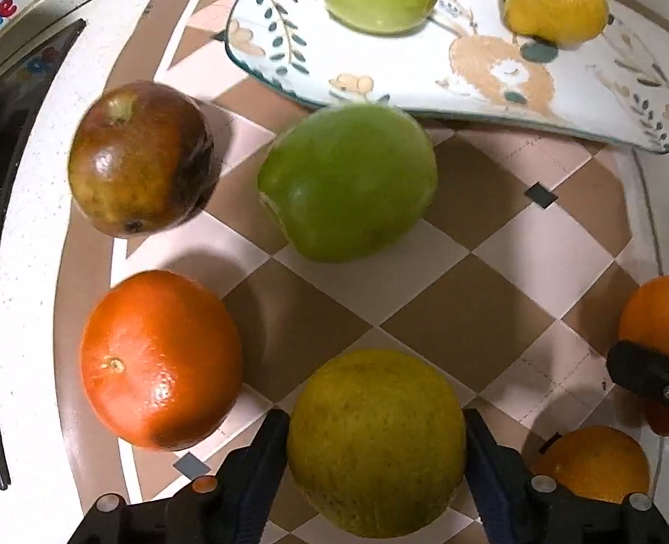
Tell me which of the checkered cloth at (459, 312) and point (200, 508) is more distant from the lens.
the checkered cloth at (459, 312)

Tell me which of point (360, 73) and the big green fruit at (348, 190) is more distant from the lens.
point (360, 73)

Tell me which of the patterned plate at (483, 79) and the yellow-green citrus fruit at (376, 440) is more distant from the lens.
the patterned plate

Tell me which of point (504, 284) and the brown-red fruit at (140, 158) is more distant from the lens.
point (504, 284)

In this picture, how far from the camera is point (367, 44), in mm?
156 mm

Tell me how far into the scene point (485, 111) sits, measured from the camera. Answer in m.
0.131 m

